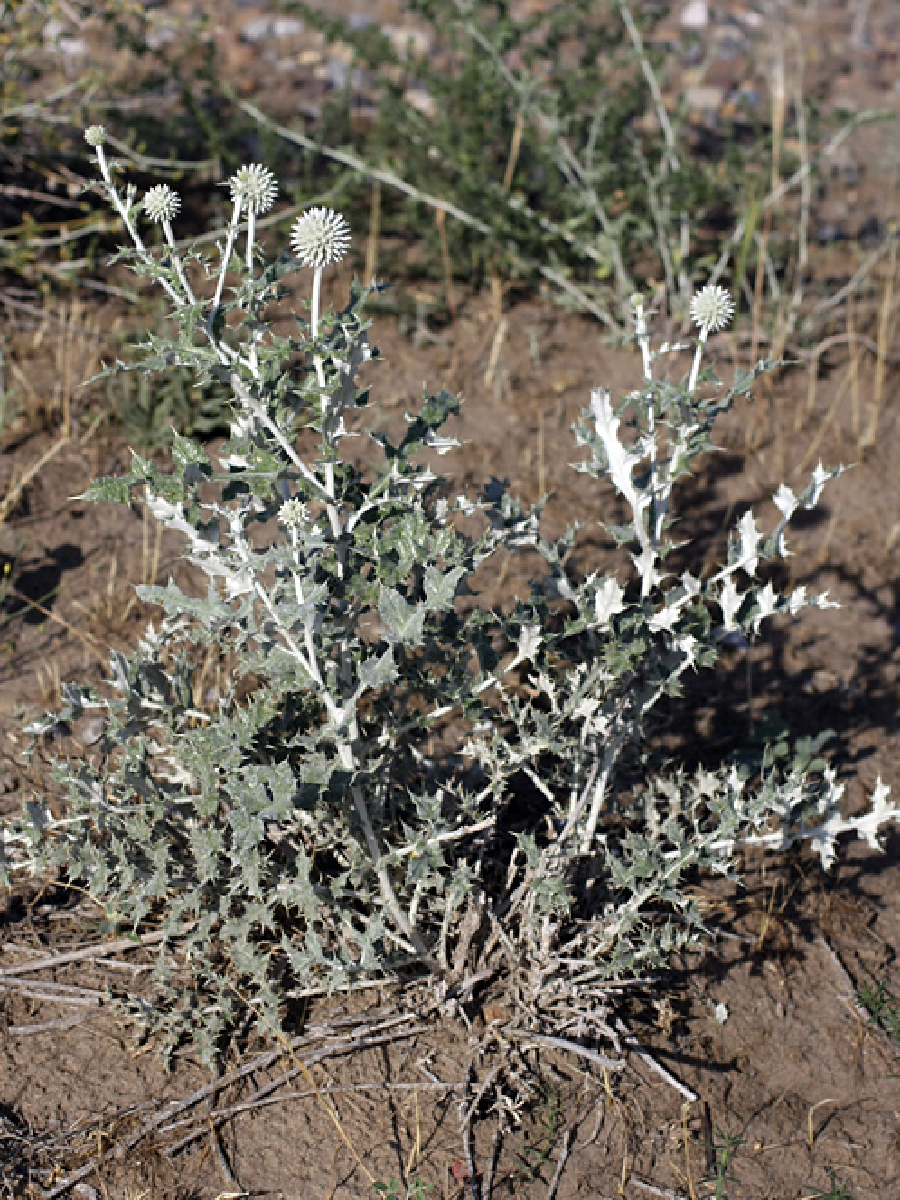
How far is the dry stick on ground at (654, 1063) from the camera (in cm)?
287.5
